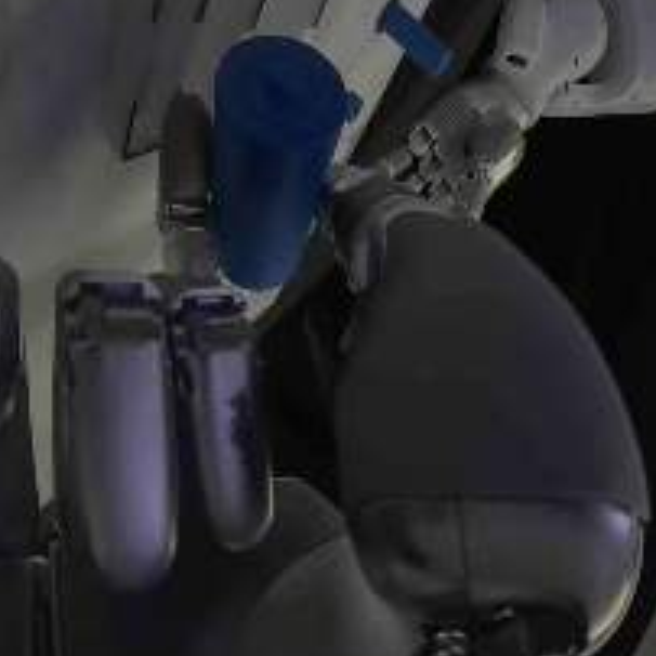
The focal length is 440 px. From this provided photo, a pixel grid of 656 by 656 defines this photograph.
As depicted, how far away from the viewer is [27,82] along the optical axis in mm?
82

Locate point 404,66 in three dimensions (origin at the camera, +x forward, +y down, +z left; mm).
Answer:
(351, -181, -71)

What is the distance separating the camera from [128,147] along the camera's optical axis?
0.114m

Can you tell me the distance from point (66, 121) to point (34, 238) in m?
0.037

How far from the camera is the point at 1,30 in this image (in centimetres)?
6.7

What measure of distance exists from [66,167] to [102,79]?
25mm

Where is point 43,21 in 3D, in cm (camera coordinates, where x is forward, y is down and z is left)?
(7.5, -5.5, 6.5)

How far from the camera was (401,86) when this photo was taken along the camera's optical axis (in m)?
0.379

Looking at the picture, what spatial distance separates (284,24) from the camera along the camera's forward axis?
128 mm

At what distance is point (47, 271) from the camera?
13.4cm

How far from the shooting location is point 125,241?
165mm

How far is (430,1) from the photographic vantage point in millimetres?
293

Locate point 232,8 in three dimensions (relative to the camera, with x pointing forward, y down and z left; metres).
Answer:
(0.107, -0.072, 0.026)

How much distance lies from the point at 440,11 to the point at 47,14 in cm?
34.7

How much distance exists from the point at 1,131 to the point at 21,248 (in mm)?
41

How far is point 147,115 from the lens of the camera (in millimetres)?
113
